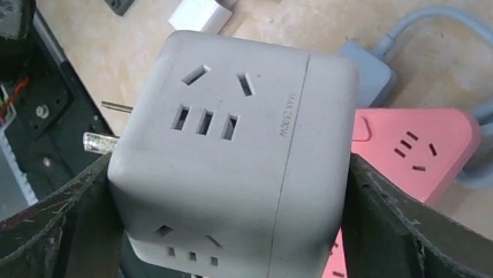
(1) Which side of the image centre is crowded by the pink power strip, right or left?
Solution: right
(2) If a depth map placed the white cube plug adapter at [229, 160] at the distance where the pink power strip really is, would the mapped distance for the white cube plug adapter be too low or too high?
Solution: too high
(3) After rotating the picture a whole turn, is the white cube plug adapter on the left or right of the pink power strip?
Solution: left
